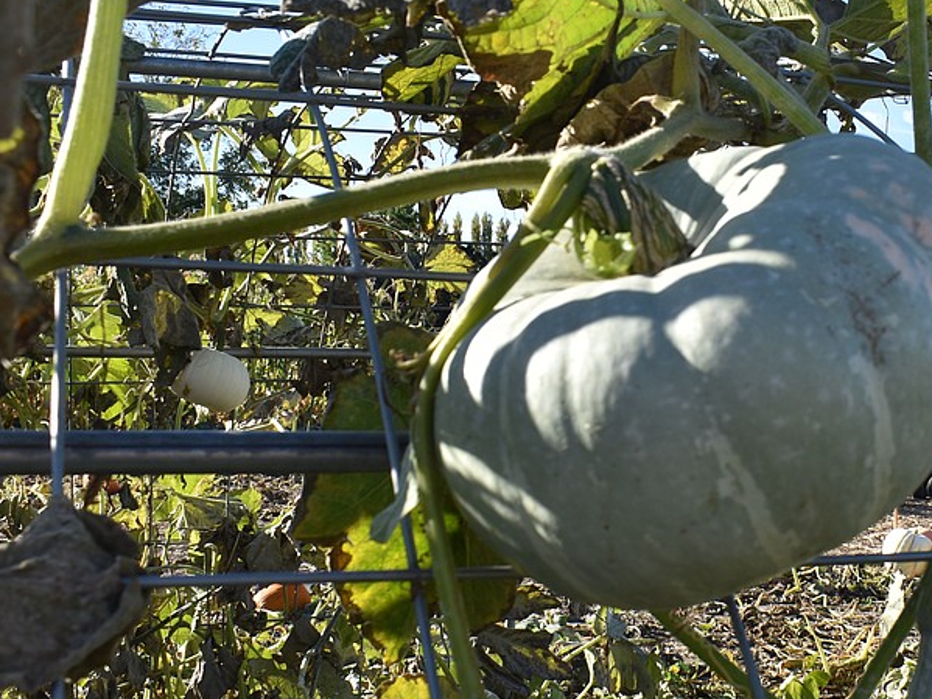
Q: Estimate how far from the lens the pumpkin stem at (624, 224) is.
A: Seen from the camera, the pumpkin stem at (624, 224) lies at a depth of 75.1 centimeters.
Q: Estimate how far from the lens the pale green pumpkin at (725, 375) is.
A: Seen from the camera, the pale green pumpkin at (725, 375) lies at a depth of 71.0 centimeters.
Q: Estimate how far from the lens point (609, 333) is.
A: Seen from the camera, point (609, 333) lies at a depth of 72.5 centimeters.
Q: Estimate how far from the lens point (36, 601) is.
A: Seen from the camera, point (36, 601) lies at a depth of 71.9 centimeters.
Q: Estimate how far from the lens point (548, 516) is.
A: Seen from the camera, point (548, 516) lies at a depth of 74.3 centimeters.
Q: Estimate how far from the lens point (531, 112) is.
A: Seen from the camera, point (531, 112) lies at a depth of 108.8 centimeters.
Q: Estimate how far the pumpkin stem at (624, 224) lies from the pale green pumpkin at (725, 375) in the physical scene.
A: The pumpkin stem at (624, 224) lies at a distance from the pale green pumpkin at (725, 375) of about 8.6 centimeters.
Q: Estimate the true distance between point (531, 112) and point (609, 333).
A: Point (609, 333) lies at a distance from point (531, 112) of about 39.7 centimeters.
